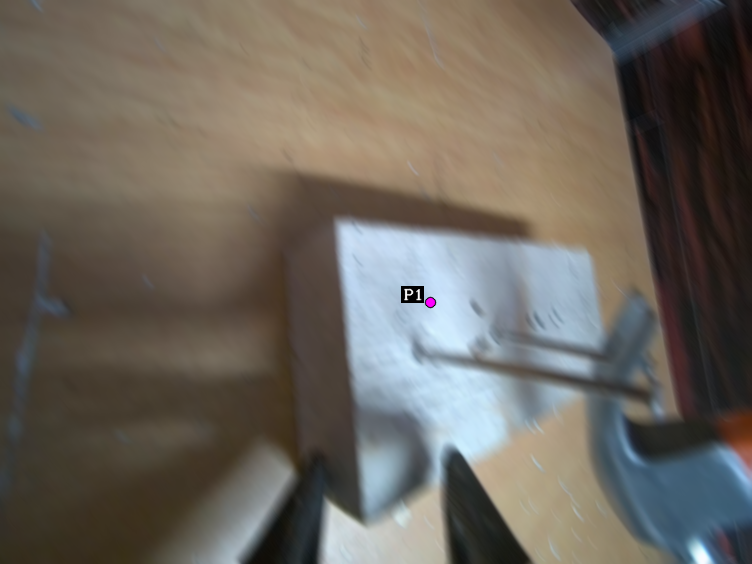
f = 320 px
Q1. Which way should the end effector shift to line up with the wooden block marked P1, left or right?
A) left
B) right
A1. B

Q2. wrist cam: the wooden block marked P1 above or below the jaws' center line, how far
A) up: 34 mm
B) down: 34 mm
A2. A

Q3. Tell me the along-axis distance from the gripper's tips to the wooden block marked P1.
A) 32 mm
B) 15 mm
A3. A

